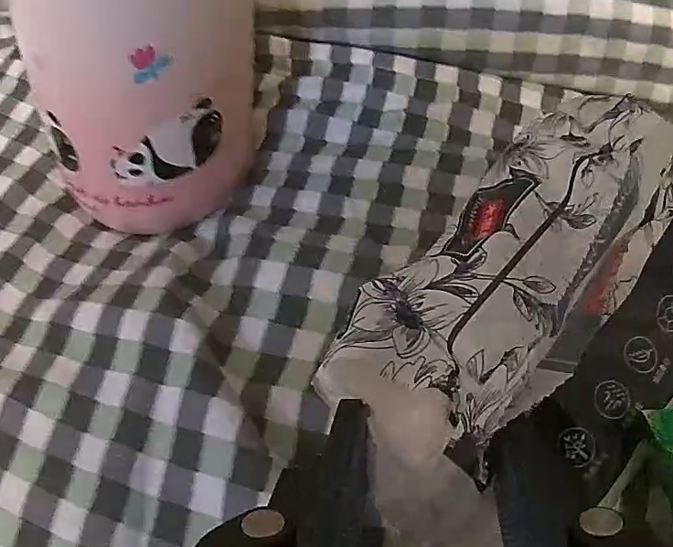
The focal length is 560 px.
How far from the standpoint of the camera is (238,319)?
0.173 metres

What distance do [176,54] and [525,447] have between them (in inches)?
5.13

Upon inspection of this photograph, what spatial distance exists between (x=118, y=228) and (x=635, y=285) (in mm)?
170

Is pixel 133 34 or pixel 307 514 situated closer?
pixel 307 514

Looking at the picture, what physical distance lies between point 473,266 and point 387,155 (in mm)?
99

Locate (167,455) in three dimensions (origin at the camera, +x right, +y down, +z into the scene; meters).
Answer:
(-0.046, 0.047, 0.140)

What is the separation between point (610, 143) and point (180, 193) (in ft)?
0.449

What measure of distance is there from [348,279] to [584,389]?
0.080 meters

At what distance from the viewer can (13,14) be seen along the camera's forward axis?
129 mm

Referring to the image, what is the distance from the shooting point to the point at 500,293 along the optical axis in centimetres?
11.9

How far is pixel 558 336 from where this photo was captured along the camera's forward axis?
11.3 cm

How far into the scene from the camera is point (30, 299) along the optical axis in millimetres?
172

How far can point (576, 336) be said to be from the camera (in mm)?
116

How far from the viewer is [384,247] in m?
0.185

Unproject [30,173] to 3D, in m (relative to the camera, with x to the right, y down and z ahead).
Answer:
(-0.127, -0.040, 0.206)

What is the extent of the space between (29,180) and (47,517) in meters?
0.134

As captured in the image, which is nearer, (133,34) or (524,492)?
(524,492)

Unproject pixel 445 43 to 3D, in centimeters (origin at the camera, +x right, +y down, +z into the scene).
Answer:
(4.3, -9.6, 21.8)

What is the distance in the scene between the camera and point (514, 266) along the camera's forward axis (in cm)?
12.1

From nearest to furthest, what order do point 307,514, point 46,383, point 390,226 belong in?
1. point 307,514
2. point 46,383
3. point 390,226

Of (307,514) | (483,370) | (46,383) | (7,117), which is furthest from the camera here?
(7,117)

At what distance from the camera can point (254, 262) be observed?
18.5 cm

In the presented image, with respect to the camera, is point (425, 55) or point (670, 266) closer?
point (670, 266)
